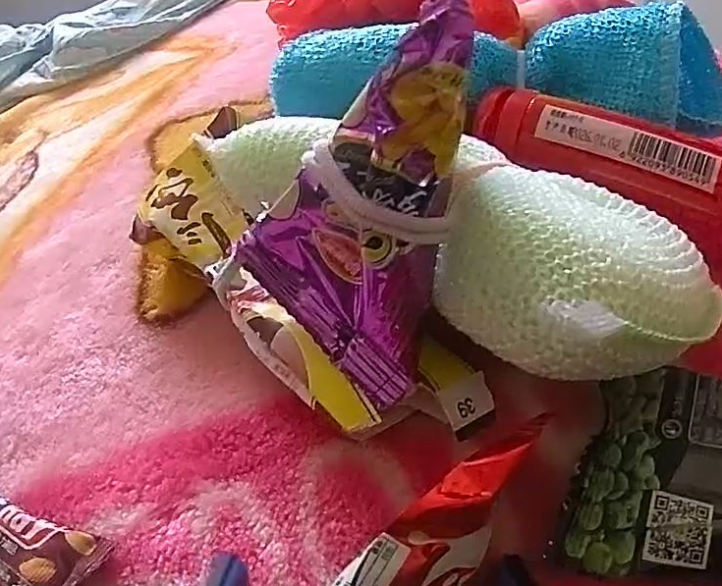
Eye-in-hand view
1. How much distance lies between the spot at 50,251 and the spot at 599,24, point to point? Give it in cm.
24.0 cm.
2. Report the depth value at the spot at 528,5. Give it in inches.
11.8 in.
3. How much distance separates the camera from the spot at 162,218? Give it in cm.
18.4 cm.
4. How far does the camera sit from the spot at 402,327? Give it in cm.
12.8 cm.
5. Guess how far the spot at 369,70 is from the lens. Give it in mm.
201 mm.
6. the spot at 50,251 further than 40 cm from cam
No.
